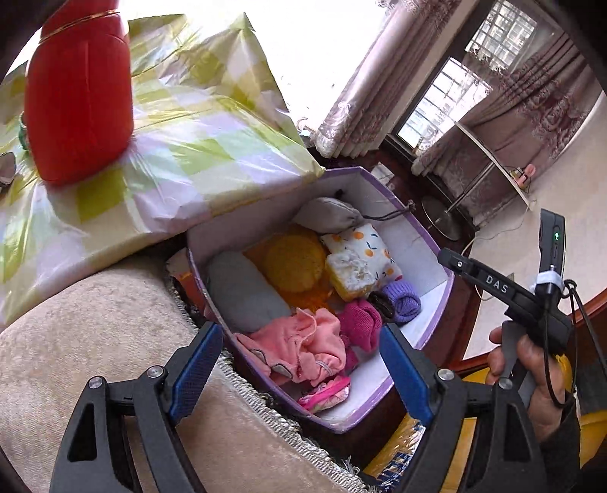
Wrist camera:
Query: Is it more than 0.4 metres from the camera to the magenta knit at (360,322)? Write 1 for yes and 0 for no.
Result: 0
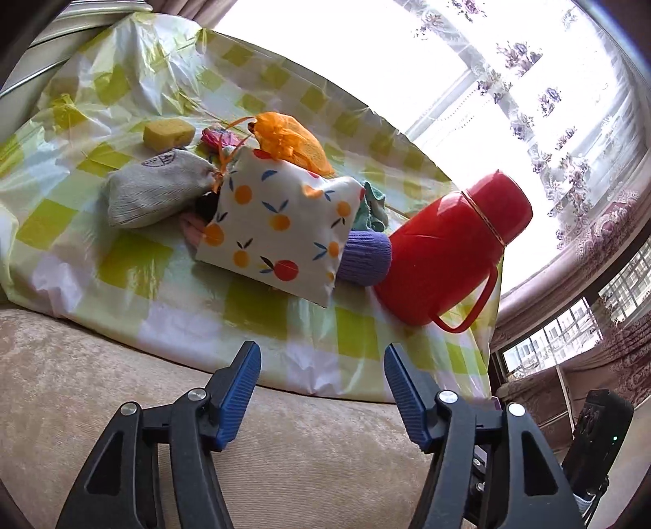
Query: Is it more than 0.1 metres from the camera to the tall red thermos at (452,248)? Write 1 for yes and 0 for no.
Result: 1
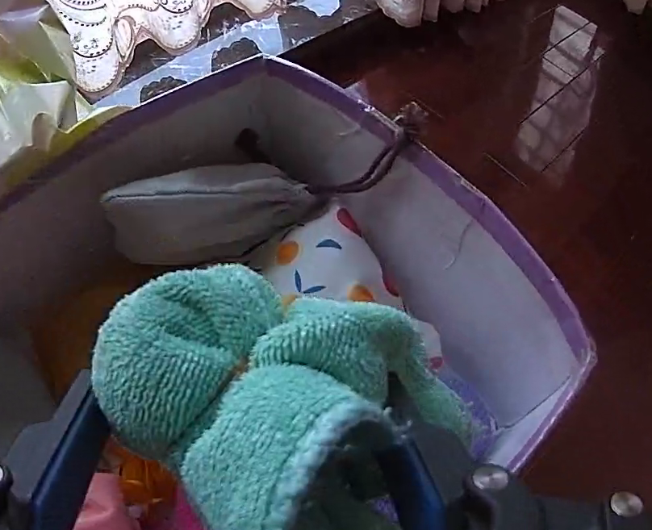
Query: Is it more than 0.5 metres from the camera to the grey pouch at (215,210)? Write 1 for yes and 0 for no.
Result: 0
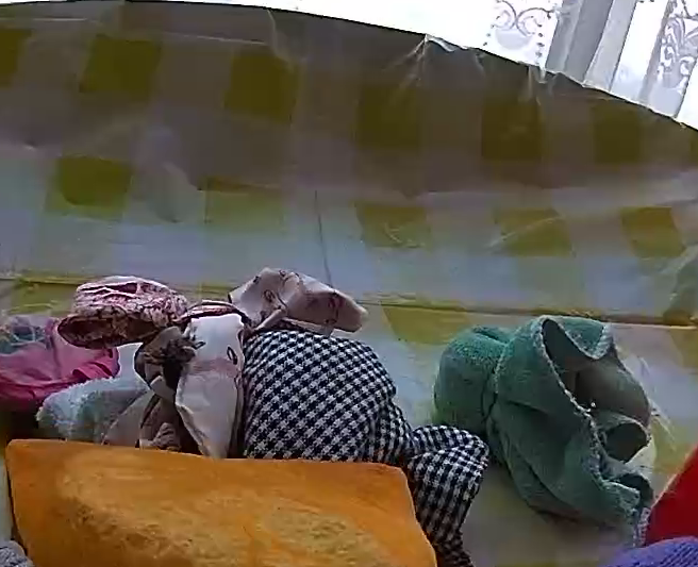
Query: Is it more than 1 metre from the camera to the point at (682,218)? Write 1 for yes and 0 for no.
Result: 0
